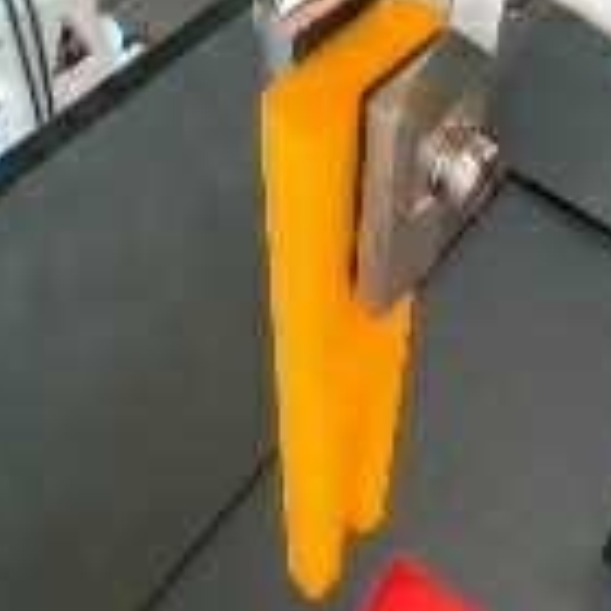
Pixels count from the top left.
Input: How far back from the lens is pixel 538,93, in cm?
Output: 64.2 cm.
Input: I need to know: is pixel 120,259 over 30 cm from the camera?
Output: Yep.
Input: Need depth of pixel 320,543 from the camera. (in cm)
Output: 21.5 cm.
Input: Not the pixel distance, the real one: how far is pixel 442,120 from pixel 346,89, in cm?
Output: 2.0 cm.
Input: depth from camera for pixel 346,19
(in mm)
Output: 133 mm.
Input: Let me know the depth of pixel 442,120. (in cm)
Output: 11.4 cm.
